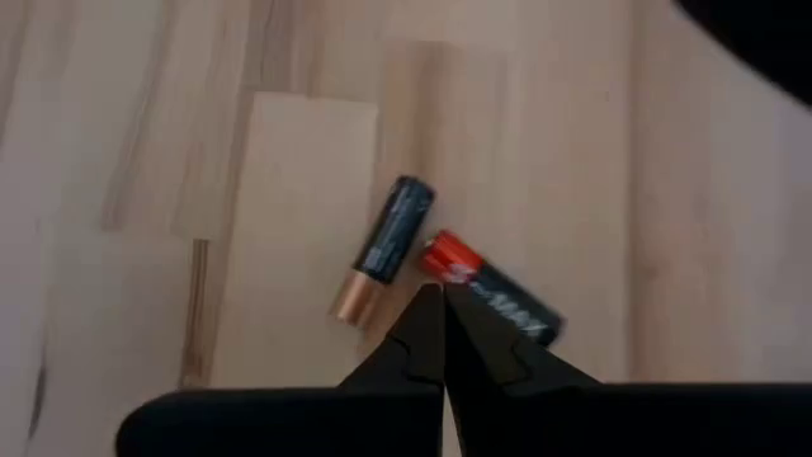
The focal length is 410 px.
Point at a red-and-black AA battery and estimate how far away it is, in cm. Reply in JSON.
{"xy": [452, 262], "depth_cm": 12.4}
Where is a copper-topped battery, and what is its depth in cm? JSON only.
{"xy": [387, 245], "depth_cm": 12.4}
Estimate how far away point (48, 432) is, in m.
0.117
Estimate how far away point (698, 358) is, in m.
0.143
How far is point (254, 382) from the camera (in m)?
0.125
